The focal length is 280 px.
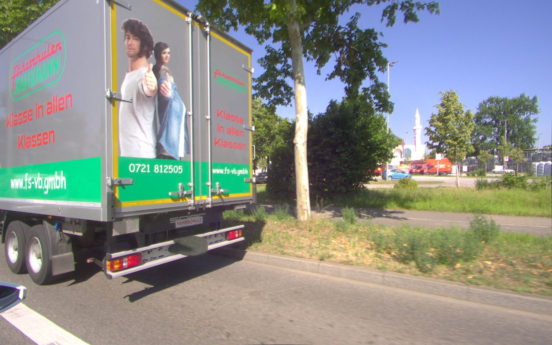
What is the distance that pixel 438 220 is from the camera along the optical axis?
8848 mm

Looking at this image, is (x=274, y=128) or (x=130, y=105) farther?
(x=274, y=128)

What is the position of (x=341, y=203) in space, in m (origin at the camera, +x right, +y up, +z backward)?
(3.02, -1.14, -12.95)

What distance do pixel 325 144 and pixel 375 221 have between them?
189 inches

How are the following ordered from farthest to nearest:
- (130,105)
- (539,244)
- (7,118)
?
(539,244), (7,118), (130,105)

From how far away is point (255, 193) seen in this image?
4.78 meters

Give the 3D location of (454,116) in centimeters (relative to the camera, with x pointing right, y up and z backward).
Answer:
(1108, 369, -1759)

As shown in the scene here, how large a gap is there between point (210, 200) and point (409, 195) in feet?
41.2

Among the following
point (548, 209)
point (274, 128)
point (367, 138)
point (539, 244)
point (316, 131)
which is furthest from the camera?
point (274, 128)

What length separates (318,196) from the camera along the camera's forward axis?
1355 centimetres

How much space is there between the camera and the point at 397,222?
8684 millimetres

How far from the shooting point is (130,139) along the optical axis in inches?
123

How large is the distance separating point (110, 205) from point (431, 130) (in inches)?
814

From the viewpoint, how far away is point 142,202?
306cm

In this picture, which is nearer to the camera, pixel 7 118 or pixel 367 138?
pixel 7 118

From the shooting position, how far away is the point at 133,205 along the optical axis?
2.95 meters

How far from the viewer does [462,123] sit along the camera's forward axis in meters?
18.3

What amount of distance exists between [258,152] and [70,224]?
114 inches

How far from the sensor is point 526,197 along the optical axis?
10391 mm

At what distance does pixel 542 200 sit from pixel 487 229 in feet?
22.3

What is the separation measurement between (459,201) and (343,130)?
17.5ft

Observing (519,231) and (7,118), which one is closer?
(7,118)

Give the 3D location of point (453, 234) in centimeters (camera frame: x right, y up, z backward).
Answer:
(372, -115, -592)
